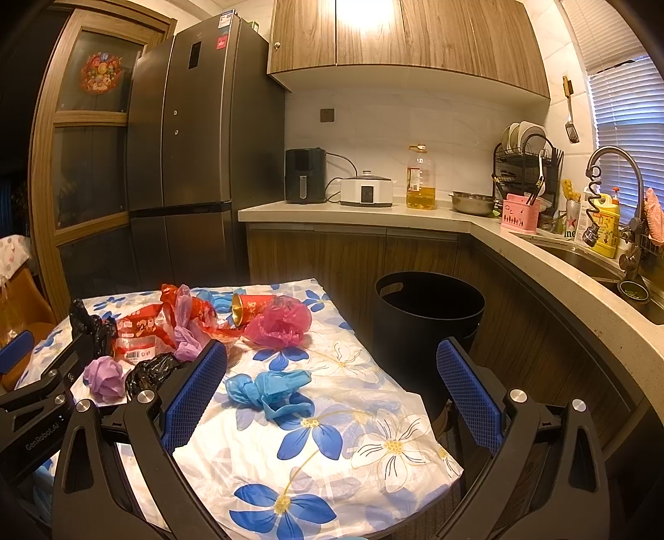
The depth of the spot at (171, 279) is 45.0in.
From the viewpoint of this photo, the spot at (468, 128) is 48.0in away.
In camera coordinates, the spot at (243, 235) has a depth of 44.8in.
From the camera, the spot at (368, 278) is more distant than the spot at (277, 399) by 30.4in.
